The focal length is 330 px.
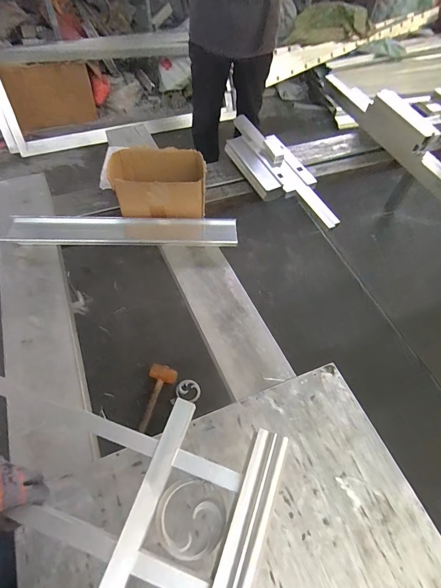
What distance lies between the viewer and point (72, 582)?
0.527 metres

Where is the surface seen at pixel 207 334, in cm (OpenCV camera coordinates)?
(-3.1, 9.6, 78.4)

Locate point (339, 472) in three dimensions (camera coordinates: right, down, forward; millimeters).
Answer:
(228, 343, 629)

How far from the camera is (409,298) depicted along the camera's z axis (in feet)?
6.631

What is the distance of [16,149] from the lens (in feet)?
6.816

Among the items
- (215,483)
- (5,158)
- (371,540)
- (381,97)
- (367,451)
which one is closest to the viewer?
(215,483)

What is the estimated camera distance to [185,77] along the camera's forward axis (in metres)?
2.358

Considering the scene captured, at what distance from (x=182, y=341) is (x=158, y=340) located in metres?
0.111

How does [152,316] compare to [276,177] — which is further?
[152,316]

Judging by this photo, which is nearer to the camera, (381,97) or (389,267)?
(381,97)

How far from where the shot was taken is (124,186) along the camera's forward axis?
33.70 inches

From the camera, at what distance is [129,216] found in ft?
3.116

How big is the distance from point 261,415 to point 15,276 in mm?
689

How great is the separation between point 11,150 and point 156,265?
135.0 centimetres

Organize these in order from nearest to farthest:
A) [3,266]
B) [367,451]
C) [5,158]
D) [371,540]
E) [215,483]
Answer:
[215,483]
[371,540]
[367,451]
[3,266]
[5,158]

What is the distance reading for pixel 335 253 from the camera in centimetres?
171.8

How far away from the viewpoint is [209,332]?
0.786 metres

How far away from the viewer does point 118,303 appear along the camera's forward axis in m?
1.580

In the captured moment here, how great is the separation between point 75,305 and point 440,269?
2042mm

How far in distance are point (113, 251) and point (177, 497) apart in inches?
48.31

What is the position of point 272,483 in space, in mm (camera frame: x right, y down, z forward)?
(75, 273, 472)

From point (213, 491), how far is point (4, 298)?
0.656m

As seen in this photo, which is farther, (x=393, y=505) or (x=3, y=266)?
(x=3, y=266)
